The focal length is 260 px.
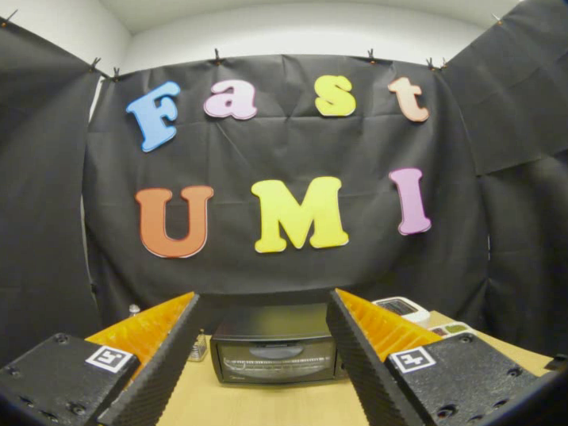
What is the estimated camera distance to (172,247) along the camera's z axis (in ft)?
2.749

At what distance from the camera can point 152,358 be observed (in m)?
0.074

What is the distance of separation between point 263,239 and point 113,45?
6.713 feet

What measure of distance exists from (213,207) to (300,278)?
1.375ft

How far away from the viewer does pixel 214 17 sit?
1.364 meters

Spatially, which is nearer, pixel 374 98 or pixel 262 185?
pixel 262 185

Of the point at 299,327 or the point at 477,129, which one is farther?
the point at 477,129

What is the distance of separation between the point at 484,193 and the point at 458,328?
74.9 centimetres

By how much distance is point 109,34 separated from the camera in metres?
1.107

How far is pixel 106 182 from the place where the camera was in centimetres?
82.1

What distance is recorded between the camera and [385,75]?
1071mm

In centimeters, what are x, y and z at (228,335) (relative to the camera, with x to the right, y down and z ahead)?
(-11.5, 30.7, 48.1)

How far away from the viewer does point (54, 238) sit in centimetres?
62.0

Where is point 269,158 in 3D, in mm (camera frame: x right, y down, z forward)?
(-54, -237, 945)

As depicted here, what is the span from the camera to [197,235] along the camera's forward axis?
85.9 centimetres

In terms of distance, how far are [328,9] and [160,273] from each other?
229.4cm

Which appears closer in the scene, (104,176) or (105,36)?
(104,176)

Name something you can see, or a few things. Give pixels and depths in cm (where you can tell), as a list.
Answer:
- black toaster oven (274,355): 45.7 cm
- small glass jar (198,347)
- wooden table (222,412)
